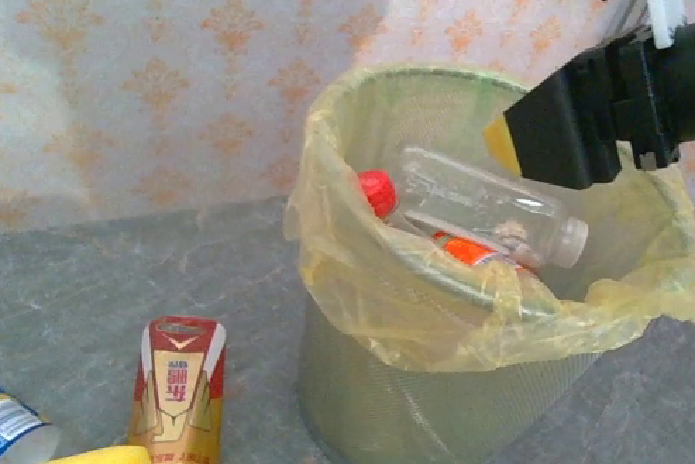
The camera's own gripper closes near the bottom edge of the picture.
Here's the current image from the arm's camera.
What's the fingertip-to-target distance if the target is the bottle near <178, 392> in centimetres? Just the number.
38.0

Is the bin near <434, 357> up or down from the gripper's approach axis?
down

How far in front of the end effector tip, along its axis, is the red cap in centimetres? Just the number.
23.2

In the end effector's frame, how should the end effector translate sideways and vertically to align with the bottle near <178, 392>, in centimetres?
left 18.7; down 20.6

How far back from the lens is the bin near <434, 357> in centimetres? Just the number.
29.5

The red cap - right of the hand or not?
no

